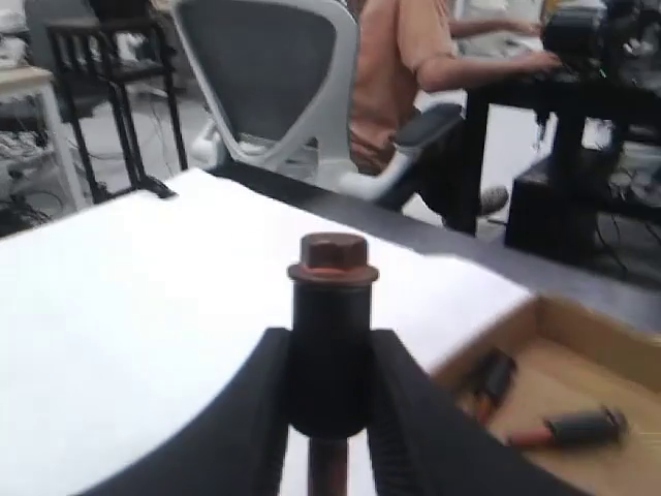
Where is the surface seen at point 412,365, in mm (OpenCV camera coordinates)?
(16, 27, 98)

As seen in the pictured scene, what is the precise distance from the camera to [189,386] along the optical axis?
0.385 meters

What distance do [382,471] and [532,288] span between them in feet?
1.392

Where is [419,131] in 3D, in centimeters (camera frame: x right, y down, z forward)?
(19.9, -21.1, 114.3)

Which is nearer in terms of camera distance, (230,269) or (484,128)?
(230,269)

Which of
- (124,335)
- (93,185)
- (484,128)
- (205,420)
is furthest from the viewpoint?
(93,185)

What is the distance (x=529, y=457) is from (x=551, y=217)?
1323 mm

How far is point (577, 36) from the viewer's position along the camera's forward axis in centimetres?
88.0

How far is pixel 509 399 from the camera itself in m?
0.359

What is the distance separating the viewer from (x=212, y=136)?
1.374m

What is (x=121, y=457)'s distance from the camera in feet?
1.092

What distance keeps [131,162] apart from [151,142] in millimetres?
854

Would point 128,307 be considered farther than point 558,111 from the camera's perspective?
No

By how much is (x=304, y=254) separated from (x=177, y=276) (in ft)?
1.439

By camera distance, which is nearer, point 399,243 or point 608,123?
point 399,243

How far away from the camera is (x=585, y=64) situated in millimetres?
1093

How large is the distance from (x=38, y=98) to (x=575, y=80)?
1.520 metres

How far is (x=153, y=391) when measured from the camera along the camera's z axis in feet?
1.259

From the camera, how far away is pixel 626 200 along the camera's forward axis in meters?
1.885

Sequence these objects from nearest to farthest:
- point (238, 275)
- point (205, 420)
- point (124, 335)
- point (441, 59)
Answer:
point (205, 420) → point (124, 335) → point (238, 275) → point (441, 59)

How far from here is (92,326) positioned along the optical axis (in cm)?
45.8

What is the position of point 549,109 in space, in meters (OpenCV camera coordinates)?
(0.509, -0.271, 1.188)

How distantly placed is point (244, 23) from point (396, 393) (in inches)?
40.93
